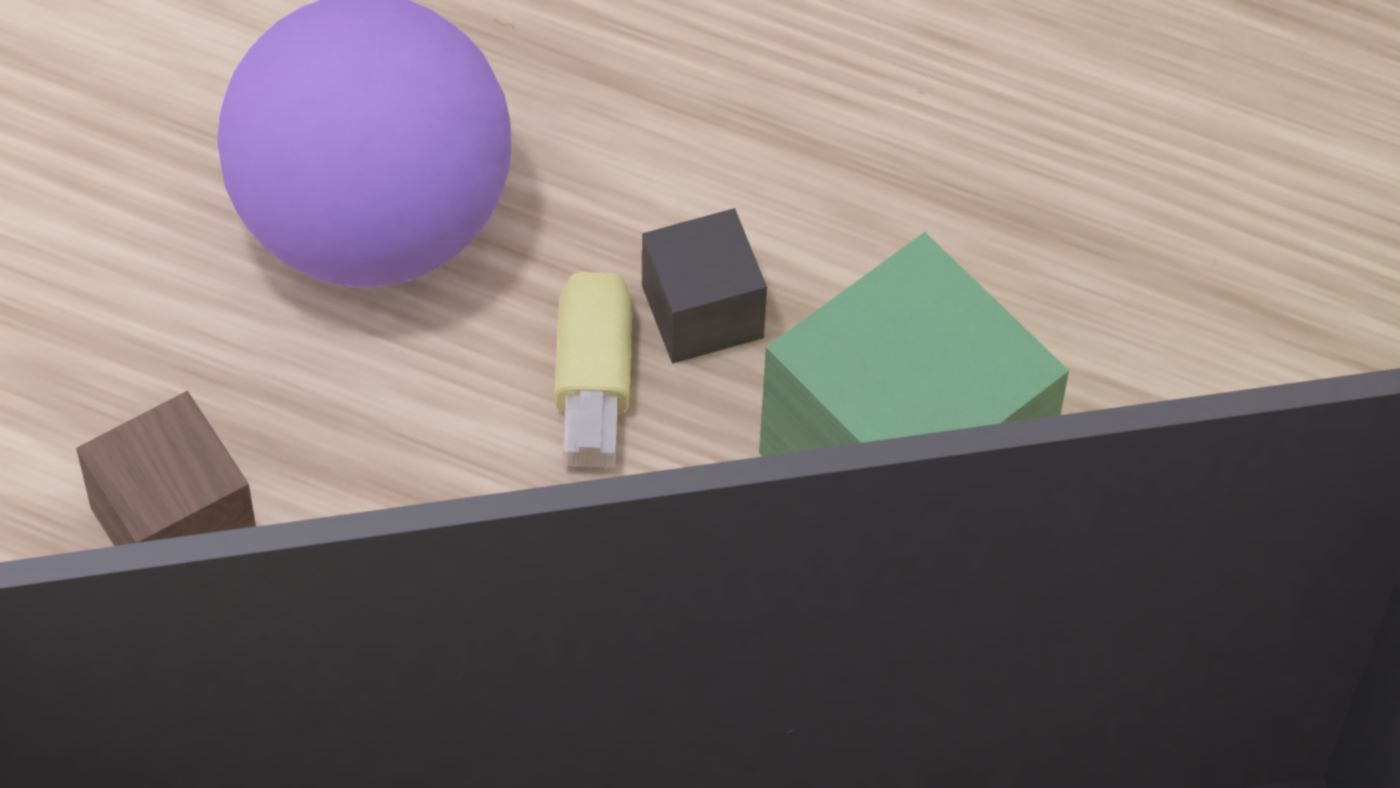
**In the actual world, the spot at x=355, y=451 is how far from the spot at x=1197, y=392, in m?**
0.193 meters

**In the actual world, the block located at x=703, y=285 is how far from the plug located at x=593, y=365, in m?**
0.031 meters

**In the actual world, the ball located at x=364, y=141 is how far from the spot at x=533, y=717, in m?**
0.160 meters

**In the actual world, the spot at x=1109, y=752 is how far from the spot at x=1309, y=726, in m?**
0.043 meters

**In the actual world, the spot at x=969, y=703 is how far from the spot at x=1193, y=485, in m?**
0.087 meters

